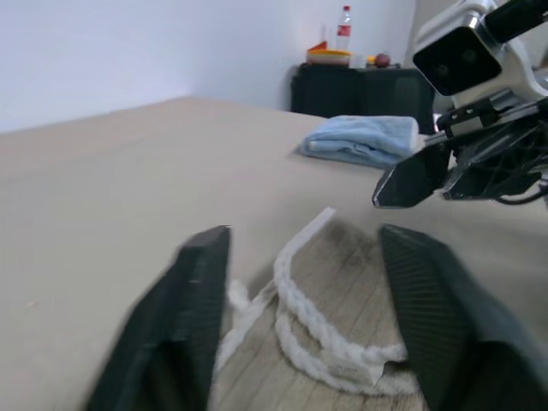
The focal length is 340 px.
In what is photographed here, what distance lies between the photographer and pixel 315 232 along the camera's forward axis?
292 millimetres

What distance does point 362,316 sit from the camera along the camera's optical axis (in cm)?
20.3

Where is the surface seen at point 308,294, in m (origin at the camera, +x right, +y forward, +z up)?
(0.022, 0.221, -0.057)

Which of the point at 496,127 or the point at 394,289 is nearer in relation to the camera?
the point at 394,289

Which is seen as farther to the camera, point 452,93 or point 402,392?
point 452,93

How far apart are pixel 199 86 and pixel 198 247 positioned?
0.89 metres

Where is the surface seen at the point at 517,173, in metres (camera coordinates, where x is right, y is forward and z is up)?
(0.137, 0.189, 0.019)

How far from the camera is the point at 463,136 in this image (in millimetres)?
210

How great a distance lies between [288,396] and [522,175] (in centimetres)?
17.6

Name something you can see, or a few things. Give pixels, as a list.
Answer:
- bottle (344,28)
- dark cabinet (356,91)

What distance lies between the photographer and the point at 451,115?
0.22 meters

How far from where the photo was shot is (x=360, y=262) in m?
0.25

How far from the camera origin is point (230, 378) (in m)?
0.17

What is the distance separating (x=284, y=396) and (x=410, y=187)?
0.14 metres

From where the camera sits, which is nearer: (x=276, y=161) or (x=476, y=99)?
(x=476, y=99)

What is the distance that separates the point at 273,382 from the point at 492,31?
228mm

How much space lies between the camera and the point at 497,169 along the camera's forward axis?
181mm

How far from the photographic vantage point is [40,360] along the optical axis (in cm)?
17.8
